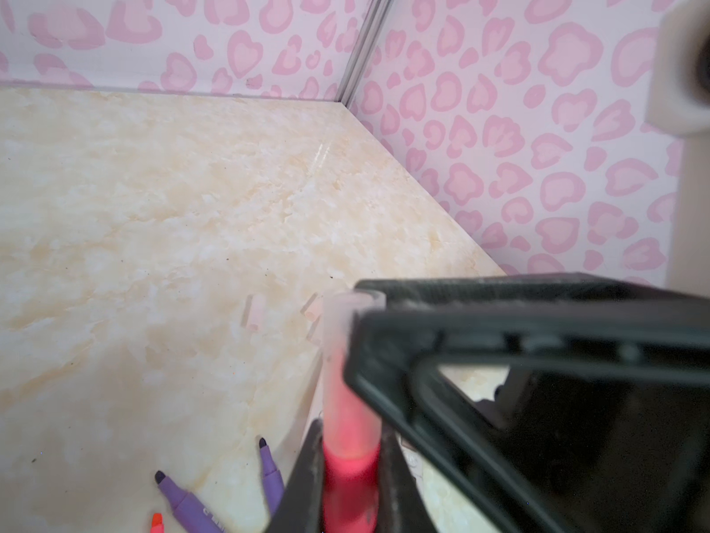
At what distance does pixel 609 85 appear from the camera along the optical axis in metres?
0.499

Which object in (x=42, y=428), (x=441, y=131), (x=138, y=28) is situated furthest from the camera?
(x=441, y=131)

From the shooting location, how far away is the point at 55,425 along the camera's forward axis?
204mm

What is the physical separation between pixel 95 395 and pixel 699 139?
34.5 centimetres

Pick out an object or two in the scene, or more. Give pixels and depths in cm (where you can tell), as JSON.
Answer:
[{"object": "clear cap", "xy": [342, 323]}, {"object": "pink-red pen", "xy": [349, 429], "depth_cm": 7.1}]

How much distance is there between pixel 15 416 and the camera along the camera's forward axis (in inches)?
7.76

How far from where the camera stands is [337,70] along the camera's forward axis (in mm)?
720

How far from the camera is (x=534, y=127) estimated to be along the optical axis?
57.7 centimetres

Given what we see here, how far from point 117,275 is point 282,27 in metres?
0.520

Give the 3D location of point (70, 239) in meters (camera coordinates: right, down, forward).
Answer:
(-0.271, -0.024, 0.278)

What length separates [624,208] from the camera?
0.534m

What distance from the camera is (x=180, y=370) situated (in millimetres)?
258

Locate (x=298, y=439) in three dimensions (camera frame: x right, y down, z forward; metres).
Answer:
(-0.051, 0.147, 0.269)

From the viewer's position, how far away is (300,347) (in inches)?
12.66

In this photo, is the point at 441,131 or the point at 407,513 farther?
the point at 441,131

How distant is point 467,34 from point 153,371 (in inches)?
28.76

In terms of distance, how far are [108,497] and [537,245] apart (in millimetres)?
725

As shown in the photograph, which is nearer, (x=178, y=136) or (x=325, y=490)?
(x=325, y=490)
